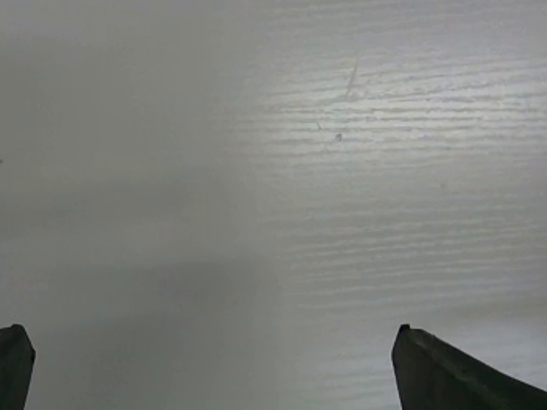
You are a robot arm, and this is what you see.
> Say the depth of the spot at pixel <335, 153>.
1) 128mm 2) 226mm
2)
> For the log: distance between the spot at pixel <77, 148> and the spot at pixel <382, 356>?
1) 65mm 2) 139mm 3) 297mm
2)
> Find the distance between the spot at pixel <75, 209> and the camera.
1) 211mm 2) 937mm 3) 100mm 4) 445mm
1)
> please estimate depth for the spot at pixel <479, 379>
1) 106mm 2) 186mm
1)
